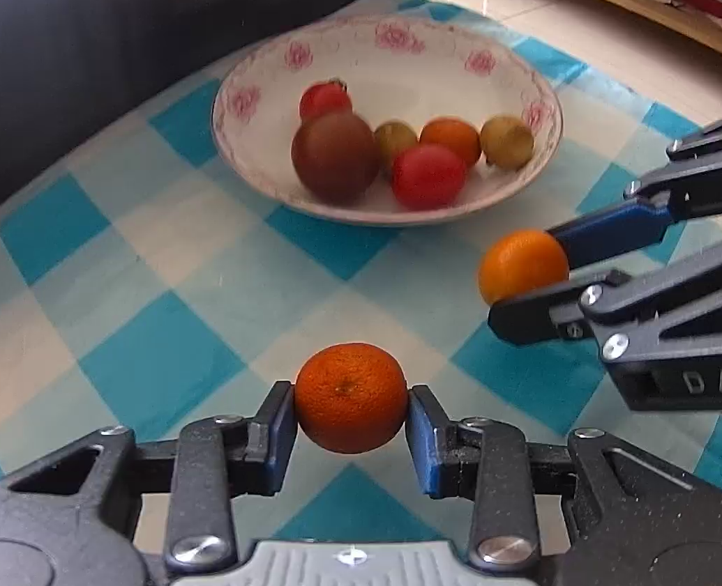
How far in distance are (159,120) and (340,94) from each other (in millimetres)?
114

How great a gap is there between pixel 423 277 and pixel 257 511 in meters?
0.121

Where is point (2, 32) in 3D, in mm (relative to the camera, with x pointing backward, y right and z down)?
(-197, -186, -134)

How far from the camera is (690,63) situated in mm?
932

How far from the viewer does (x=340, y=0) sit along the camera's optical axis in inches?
13.88

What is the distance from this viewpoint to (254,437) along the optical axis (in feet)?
0.353

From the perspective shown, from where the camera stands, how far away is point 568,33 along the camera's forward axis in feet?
3.227

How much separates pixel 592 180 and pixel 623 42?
98.4 centimetres

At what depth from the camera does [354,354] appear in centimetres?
14.3

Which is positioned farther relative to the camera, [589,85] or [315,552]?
[589,85]

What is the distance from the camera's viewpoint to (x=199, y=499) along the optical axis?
0.075m

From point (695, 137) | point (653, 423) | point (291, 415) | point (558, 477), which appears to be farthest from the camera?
point (653, 423)

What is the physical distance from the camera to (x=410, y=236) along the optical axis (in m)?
0.242

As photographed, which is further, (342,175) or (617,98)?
(617,98)

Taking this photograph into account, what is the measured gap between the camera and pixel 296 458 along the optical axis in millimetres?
183

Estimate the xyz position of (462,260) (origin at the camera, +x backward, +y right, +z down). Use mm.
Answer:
(-234, 46, -14)

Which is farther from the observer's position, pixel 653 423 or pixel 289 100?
pixel 289 100

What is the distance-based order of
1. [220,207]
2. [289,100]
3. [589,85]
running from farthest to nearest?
[589,85]
[289,100]
[220,207]

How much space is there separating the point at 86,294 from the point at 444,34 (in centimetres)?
25.7

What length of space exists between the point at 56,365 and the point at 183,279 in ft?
0.235

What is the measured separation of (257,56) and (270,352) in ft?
0.588

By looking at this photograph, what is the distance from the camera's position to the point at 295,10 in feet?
1.085

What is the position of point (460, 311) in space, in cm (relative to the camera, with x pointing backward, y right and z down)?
(-21.9, 4.2, 0.8)
